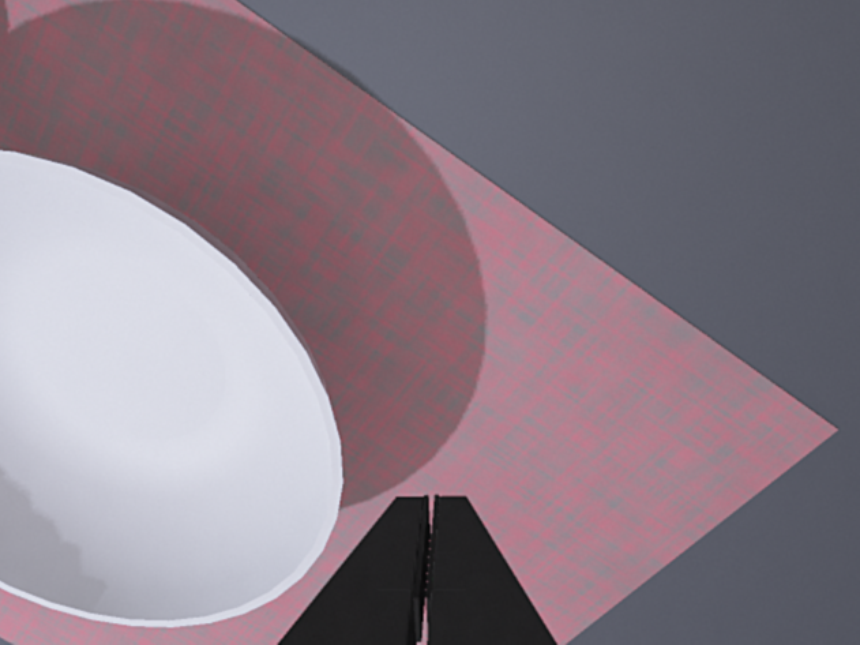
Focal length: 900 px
### What is the two-direction offset between the gripper axis and the spot at (141, 36)? I need it in m. Return JSON. Use signs: + is right and down.
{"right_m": -0.083, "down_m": -0.056}

### Along the hand's up/down axis, how far is the spot at (725, 30) from the gripper's pointing line? I need it in m. Return JSON. Count down as positive.
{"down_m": -0.061}

### From the wrist camera view, is the bowl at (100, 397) on the gripper's left side? Return JSON.
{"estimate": true}

### L/R offset to the spot at (725, 30) from the tips? I need it in m. Return JSON. Use signs: + is right.
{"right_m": 0.066}

### How far must I push the gripper forward so the fingertips line up with the bowl? I need it in m. Return JSON.
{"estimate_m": 0.141}

